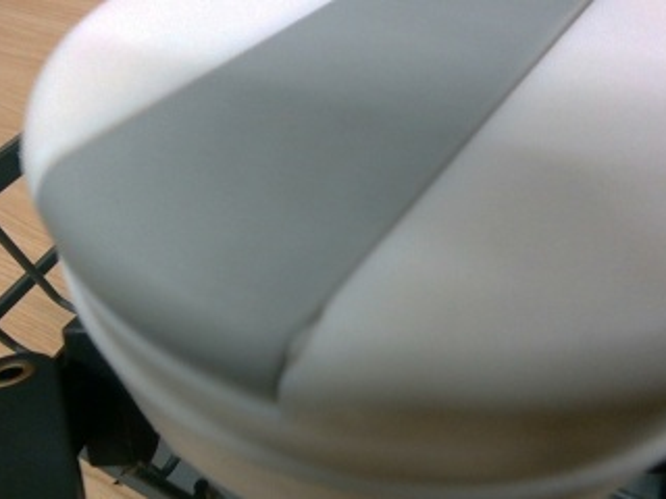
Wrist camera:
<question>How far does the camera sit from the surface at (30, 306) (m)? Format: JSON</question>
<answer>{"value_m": 0.211}</answer>
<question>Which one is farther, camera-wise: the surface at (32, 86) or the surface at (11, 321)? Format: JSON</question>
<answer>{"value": "surface at (32, 86)"}</answer>
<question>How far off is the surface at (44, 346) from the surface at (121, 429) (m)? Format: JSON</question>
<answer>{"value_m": 0.159}</answer>
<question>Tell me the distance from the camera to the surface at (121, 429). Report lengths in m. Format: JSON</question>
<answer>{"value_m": 0.073}</answer>
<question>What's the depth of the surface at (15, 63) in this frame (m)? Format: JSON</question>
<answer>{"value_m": 0.347}</answer>
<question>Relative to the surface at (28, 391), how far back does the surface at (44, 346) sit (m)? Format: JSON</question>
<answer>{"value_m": 0.139}</answer>
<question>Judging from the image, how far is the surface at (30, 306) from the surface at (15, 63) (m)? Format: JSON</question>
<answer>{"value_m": 0.244}</answer>
